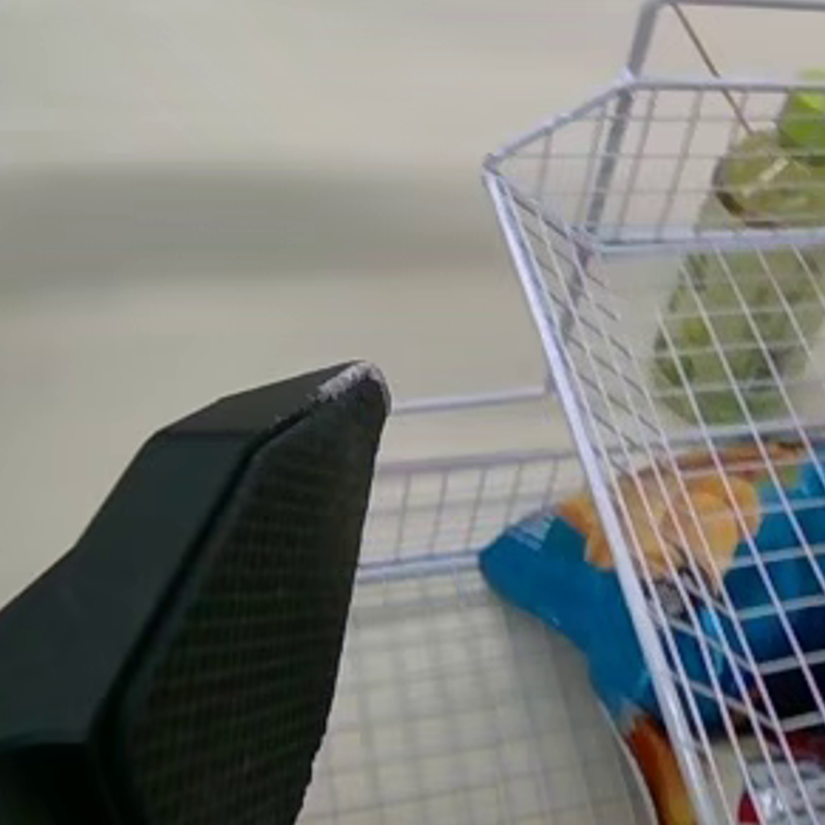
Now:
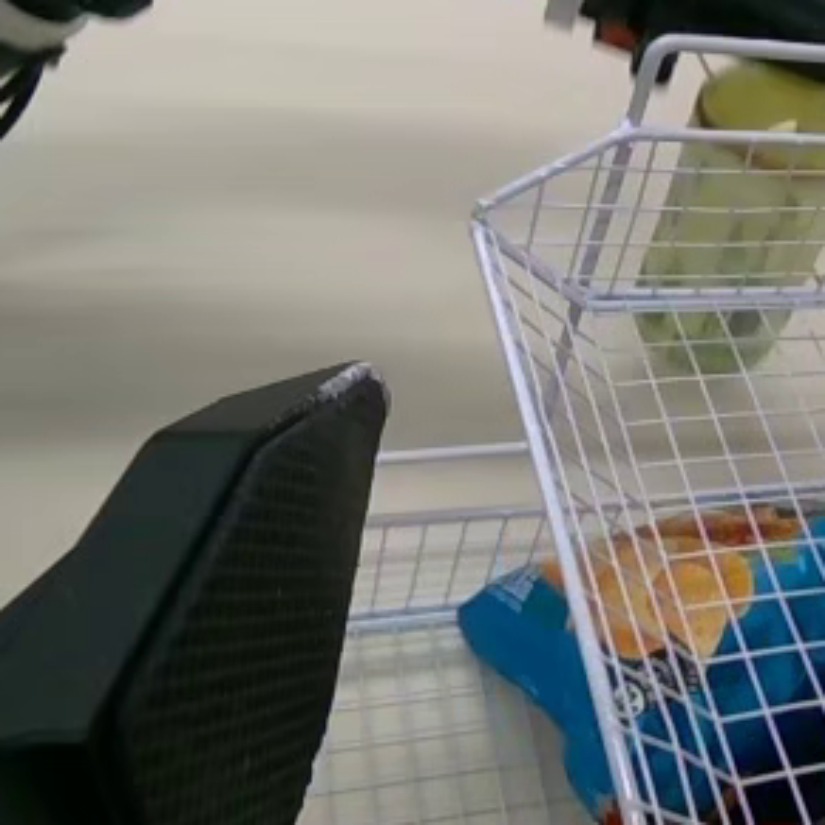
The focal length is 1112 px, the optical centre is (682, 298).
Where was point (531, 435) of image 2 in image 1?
[552, 362]
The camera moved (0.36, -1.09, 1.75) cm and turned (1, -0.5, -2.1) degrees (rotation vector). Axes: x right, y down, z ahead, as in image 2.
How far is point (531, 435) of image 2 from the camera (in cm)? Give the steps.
Match in image 1: (552, 362)
Lens distortion: small
Corrected for the turn = (552, 362) rotated by (-1, 0.5, 2.1) degrees = (559, 377)
Shift in y = 377 - 435 = -58 px
Pixels from centre = 377 - 298 = 79 px
Depth = (focal length * move down - pixels from centre * move ahead) / shift = (1112 * (-1.09) - 79 * 1.75) / (-58) = (-1212.08 - 138.25) / (-58) = -1350.33 / (-58) = 23.3 cm
